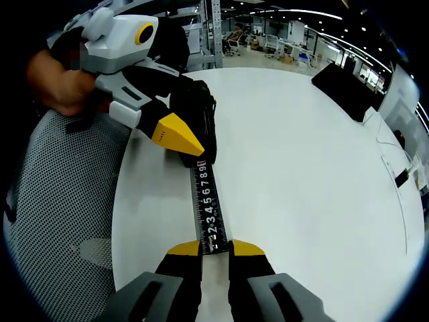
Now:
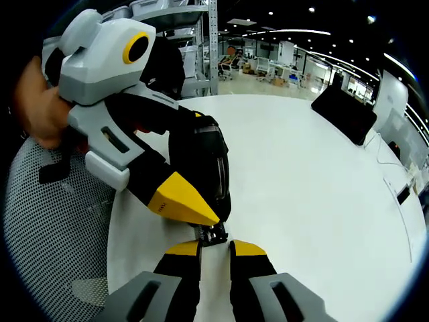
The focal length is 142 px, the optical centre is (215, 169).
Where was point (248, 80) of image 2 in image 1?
[256, 57]
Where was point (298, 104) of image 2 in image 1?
[299, 79]
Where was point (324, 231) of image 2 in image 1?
[309, 183]
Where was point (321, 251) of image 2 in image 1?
[306, 200]
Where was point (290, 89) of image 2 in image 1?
[300, 68]
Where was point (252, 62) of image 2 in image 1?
[260, 39]
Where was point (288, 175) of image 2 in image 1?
[277, 132]
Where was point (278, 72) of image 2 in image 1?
[287, 50]
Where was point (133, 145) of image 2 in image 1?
[144, 96]
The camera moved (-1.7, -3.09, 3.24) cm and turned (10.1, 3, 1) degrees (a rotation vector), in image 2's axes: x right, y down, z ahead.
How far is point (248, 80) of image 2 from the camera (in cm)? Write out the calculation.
Same point in image 1: (256, 57)
Lens distortion: too large to triangulate
Depth by eye ≈ 330.1 cm
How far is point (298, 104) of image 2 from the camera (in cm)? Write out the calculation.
Same point in image 1: (299, 79)
Lens distortion: too large to triangulate
Depth by eye ≈ 39.1 cm
